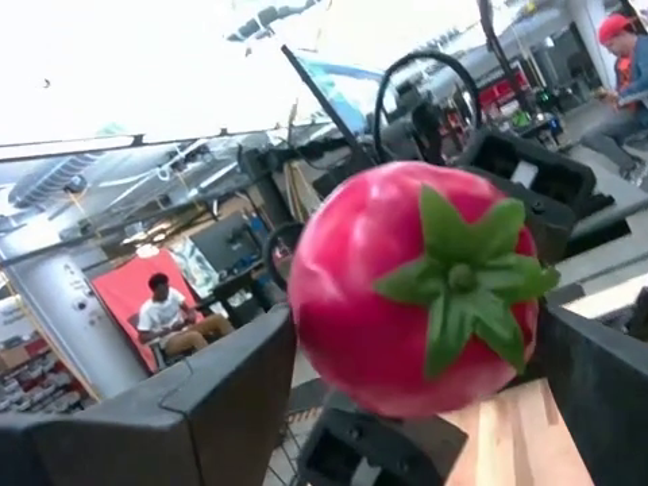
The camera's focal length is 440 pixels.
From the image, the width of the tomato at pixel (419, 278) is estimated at 6.3 cm.
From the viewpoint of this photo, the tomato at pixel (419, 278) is 9.7 cm away.
